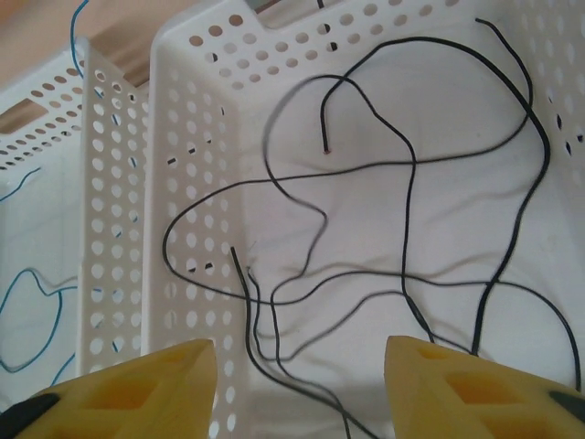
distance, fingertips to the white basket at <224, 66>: 21.1 cm
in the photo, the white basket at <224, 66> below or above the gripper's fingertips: above
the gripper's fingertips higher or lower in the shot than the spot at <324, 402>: higher
